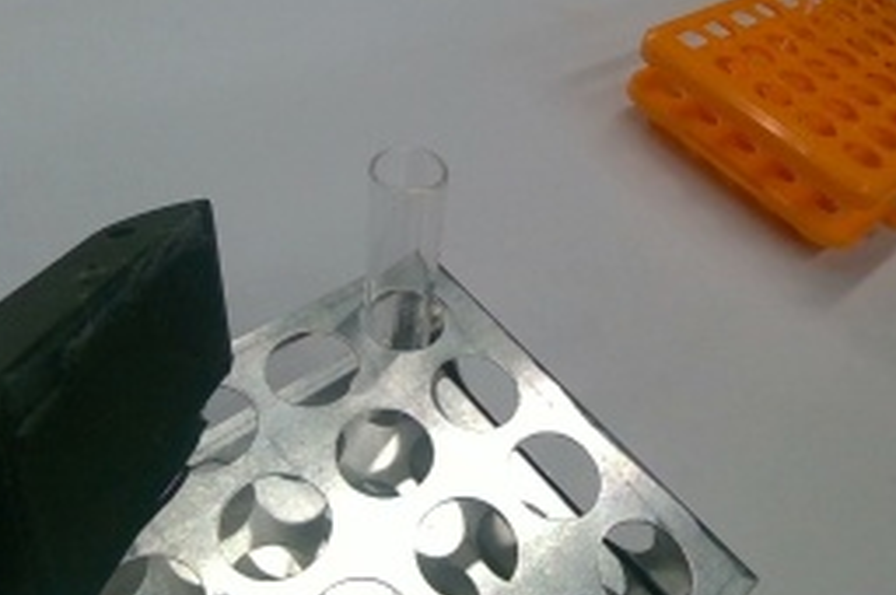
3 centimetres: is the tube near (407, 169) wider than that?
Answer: Nope
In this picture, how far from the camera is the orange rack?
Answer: 34.2 centimetres
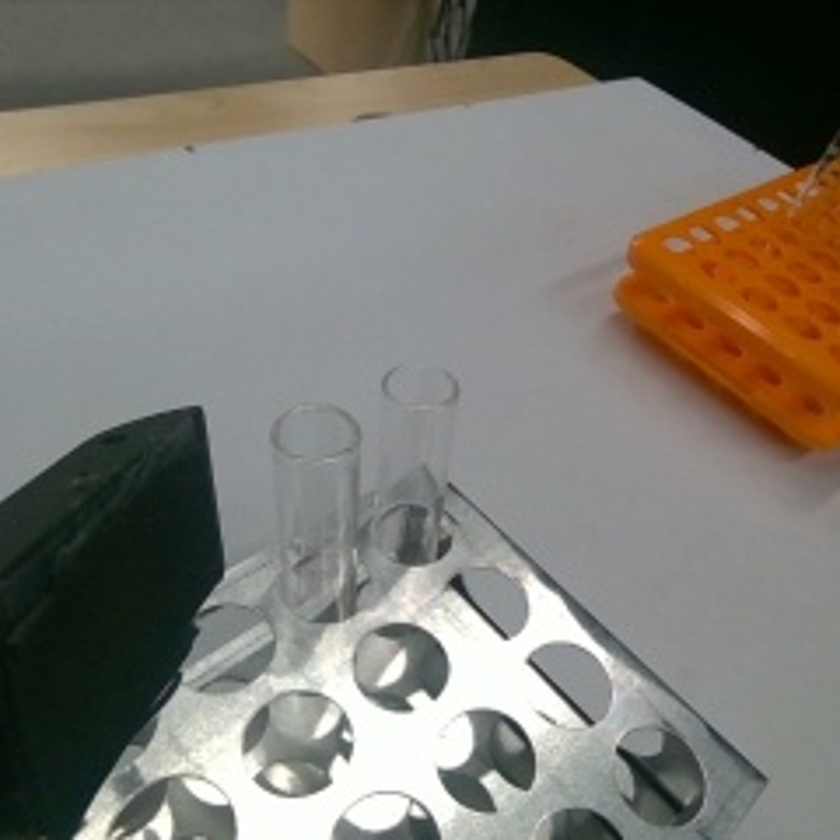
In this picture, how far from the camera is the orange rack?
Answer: 33.8 centimetres
